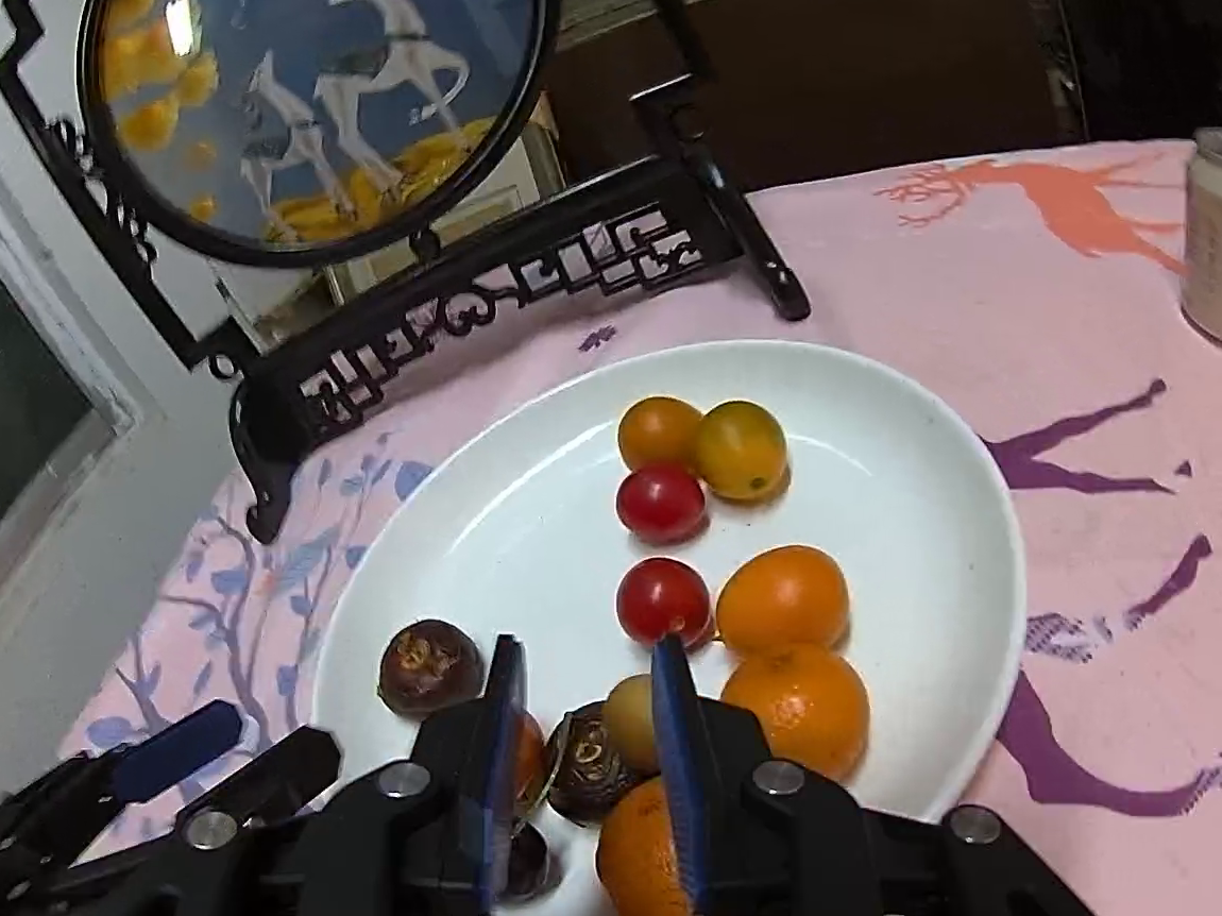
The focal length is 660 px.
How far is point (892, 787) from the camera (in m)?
0.141
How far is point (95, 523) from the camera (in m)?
0.988
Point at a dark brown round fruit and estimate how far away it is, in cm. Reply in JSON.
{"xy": [433, 666], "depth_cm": 22.7}
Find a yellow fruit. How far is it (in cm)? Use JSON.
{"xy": [787, 594], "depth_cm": 17.5}
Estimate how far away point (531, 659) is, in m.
0.243
